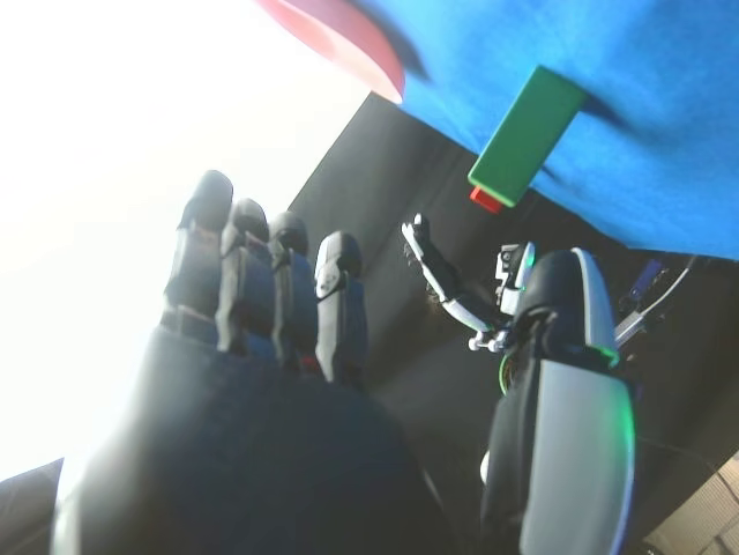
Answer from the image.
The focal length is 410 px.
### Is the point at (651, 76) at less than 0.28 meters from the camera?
yes

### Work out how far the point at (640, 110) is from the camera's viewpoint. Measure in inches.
Roughly 6.3 inches from the viewpoint.

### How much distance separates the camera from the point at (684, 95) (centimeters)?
13.4 centimeters or so.

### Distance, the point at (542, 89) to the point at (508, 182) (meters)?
Best guess: 0.043 meters.

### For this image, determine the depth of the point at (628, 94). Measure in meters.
Maybe 0.153 meters.

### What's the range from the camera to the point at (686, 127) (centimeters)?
Estimated at 15.3 centimeters.

